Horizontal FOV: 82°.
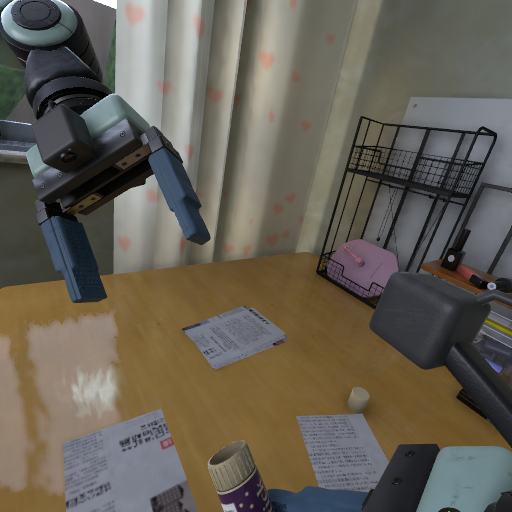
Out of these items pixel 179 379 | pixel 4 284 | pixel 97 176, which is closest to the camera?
pixel 97 176

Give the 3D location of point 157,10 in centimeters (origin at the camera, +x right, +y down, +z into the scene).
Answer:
(-18.3, -45.7, 54.4)

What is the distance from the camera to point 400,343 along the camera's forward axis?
3.67 inches

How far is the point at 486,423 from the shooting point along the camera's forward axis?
1.487ft

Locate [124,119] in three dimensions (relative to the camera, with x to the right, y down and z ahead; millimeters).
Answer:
(-100, -103, 222)

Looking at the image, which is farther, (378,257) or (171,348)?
(378,257)

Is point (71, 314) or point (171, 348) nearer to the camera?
point (171, 348)

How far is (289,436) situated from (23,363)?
0.373 metres

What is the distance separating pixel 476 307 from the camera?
8.6 centimetres

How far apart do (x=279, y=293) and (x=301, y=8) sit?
69.0 centimetres

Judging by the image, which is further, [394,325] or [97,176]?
[97,176]

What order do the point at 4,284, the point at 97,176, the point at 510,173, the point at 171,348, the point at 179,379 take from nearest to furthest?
the point at 97,176 → the point at 179,379 → the point at 171,348 → the point at 510,173 → the point at 4,284

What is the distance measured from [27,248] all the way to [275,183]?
663 mm

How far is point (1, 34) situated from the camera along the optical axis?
0.804ft

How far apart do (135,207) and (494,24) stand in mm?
843

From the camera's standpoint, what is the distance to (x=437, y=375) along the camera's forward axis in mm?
539

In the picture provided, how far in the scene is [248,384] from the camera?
0.440 metres

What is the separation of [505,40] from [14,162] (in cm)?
103.1

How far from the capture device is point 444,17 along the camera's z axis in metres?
0.663

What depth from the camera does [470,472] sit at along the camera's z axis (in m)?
0.108

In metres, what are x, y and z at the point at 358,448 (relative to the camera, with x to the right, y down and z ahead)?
(0.132, 0.247, 0.376)

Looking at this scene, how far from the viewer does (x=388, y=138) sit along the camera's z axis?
2.590 feet

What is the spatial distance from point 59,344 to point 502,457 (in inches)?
20.43
